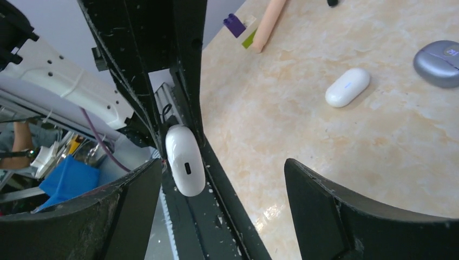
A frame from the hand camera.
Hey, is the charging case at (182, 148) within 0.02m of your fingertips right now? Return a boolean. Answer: False
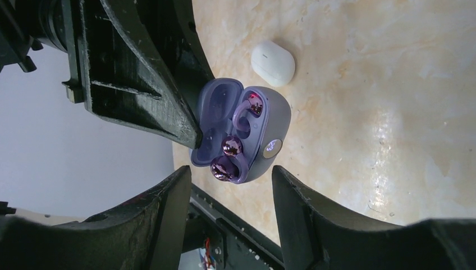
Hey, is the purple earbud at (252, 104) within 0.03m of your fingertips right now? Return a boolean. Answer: False
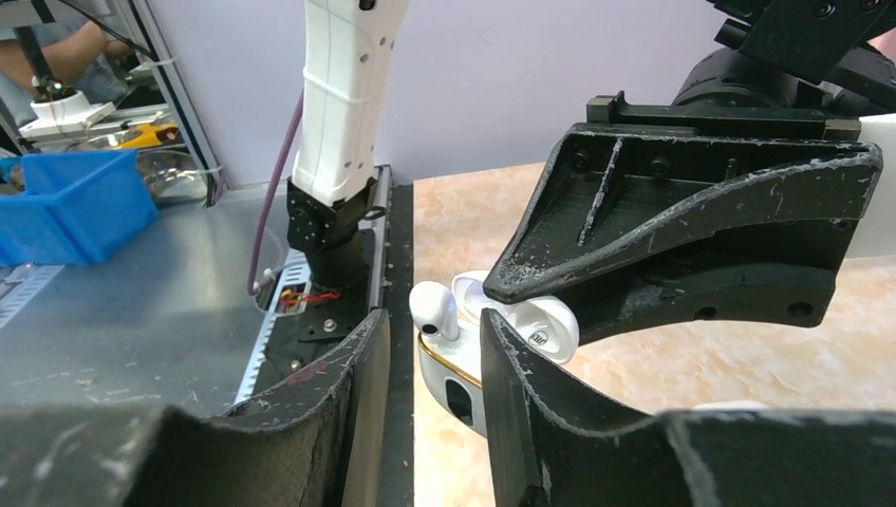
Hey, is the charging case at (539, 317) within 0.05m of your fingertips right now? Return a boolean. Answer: True
